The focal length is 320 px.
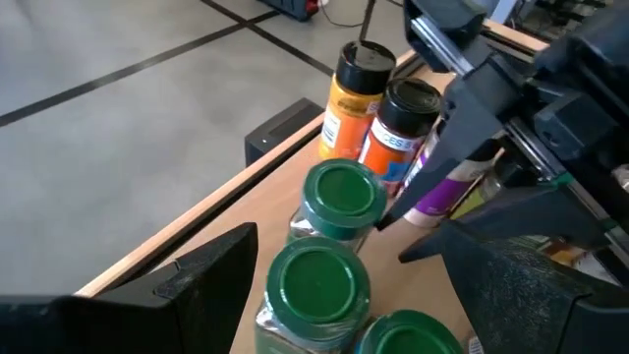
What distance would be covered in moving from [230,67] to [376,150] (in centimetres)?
180.0

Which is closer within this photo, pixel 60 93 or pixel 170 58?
pixel 60 93

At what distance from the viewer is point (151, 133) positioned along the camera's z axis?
1.47m

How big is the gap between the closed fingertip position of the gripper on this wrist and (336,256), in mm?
34

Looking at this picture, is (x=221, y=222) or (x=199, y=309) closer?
(x=199, y=309)

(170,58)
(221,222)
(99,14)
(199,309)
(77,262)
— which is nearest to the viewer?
(199,309)

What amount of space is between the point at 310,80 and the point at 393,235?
172.5 cm

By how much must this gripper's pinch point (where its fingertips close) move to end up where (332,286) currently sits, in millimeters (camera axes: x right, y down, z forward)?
(-3, 25, 22)

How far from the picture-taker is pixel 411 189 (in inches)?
6.13

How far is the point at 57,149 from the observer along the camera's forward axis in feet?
4.40

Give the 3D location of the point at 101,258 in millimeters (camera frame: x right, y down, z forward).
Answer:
(-741, 271, 1087)

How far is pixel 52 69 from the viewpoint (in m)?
1.65

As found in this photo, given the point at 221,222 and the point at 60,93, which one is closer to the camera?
the point at 221,222

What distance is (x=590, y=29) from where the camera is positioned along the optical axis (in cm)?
11.9

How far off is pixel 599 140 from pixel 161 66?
202.2 cm

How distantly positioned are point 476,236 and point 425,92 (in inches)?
6.57

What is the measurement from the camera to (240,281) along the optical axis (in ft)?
0.29

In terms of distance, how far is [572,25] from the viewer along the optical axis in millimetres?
2531

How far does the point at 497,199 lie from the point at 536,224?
22 mm

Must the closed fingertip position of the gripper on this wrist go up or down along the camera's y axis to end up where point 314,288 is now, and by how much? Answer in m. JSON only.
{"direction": "down", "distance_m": 0.025}

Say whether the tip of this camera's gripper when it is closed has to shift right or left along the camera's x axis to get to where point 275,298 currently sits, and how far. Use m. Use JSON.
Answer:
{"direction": "left", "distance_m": 0.026}

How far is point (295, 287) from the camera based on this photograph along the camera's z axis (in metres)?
0.13

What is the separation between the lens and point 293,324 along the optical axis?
0.12 meters

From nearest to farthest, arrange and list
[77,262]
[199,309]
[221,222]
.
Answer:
[199,309] → [221,222] → [77,262]

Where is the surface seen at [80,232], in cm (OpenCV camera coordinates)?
(-85.1, 19.1, 113.4)

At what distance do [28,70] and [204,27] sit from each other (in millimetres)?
984

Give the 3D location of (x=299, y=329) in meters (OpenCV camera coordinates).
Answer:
(-0.007, 0.057, 0.120)
